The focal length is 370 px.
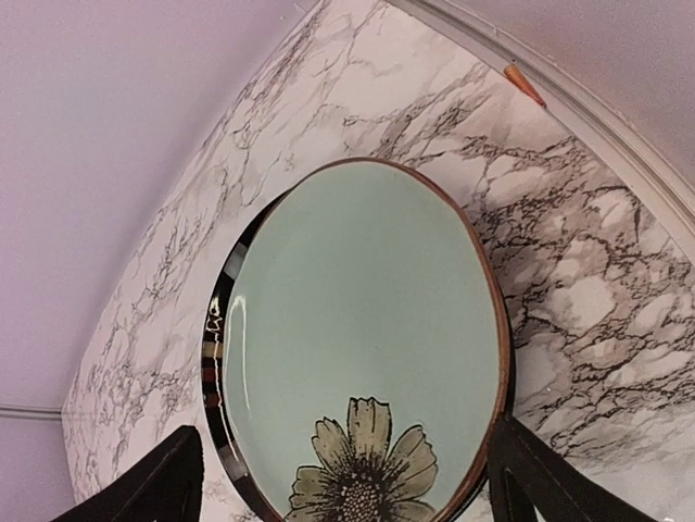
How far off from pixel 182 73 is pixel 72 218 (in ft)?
0.82

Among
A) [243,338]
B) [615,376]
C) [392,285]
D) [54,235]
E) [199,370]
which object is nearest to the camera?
[615,376]

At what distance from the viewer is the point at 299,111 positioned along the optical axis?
295 millimetres

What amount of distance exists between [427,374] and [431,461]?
4.2 centimetres

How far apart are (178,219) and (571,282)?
1.268ft

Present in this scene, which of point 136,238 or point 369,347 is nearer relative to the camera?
point 369,347

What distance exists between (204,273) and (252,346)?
120 millimetres

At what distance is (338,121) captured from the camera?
26.2 cm

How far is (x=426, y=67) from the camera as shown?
22.1 cm

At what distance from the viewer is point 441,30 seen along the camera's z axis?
0.22 m

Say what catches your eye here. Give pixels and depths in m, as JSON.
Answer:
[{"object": "pale green plate", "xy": [365, 315], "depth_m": 0.199}, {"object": "black-rimmed cream plate", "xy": [214, 365], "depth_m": 0.258}]

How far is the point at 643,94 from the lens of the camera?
0.12m

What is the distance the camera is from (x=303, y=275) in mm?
231

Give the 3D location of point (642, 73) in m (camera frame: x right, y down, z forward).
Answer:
(0.130, -0.079, 0.109)

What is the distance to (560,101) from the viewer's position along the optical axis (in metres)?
0.16

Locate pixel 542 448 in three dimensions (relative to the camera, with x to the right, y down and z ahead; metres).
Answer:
(0.048, 0.045, 0.071)

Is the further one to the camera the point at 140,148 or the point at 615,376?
the point at 140,148

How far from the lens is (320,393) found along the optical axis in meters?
0.21
